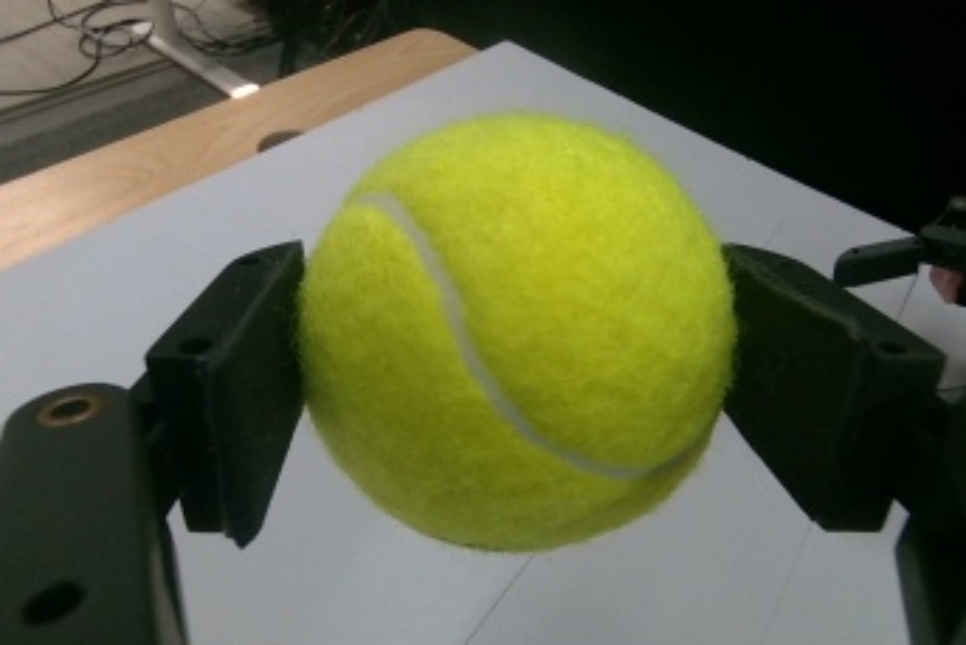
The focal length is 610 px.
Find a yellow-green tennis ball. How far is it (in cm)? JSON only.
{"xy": [516, 322], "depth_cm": 7.7}
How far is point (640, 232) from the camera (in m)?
0.08
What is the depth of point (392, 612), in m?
0.23
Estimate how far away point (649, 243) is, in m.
0.08
